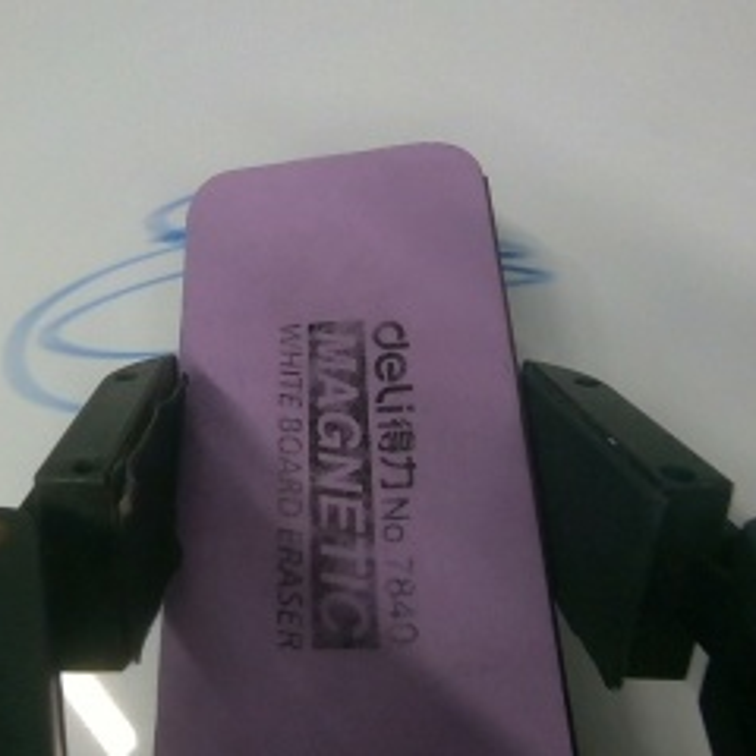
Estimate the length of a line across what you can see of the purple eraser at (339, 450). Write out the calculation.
True size ≈ 4.3 cm
Edges: (184, 450), (524, 450)
Size in the image = 524 − 184 = 340 px
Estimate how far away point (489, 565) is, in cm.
8.0
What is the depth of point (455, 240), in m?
0.097
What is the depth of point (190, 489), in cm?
8.9
